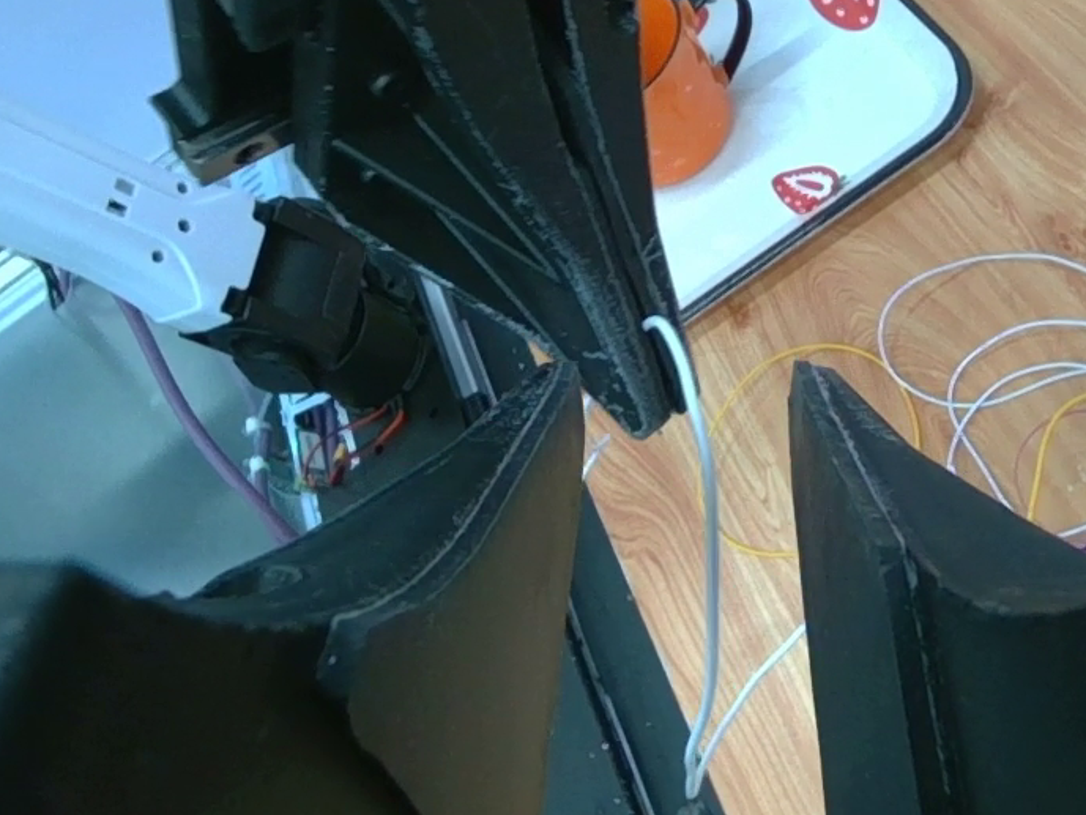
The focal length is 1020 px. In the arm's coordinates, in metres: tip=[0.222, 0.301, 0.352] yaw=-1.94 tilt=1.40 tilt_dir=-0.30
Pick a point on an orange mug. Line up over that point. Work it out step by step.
Orange mug: pixel (688, 104)
Going straight down, the gripper lands at: (986, 677)
Gap right in the picture ~ -0.109 m
Gap up in the picture ~ 0.285 m
Picture right, in the arm's axes = (cos(yaw), sin(yaw)) = (cos(-1.94), sin(-1.94)) = (-0.361, -0.933)
Picture up, in the arm's axes = (-sin(yaw), cos(yaw)) = (0.933, -0.361)
Move = gap right * picture right + gap up * picture up = -0.109 * (-0.361, -0.933) + 0.285 * (0.933, -0.361) = (0.305, -0.001) m
Target = tip + move = (0.222, 0.301) + (0.305, -0.001) = (0.527, 0.300) m
Distance to move = sqrt(0.305**2 + (-0.001)**2) = 0.305 m
Lined up before moving (within 0.02 m)? 0.305 >= 0.02, so no
